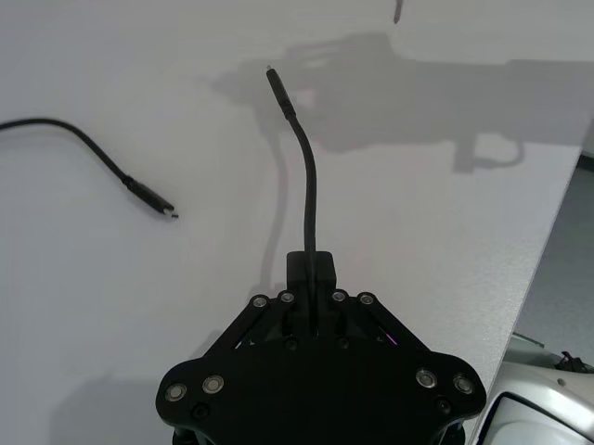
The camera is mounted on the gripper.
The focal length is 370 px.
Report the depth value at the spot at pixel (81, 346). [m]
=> 0.185 metres
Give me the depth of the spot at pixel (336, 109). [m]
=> 0.257 metres
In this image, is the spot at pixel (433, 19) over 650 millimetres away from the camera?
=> no
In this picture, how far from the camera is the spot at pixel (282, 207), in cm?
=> 22.7 centimetres
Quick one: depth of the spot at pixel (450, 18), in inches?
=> 11.5 inches
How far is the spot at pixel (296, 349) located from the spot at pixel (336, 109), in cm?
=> 19.0 centimetres
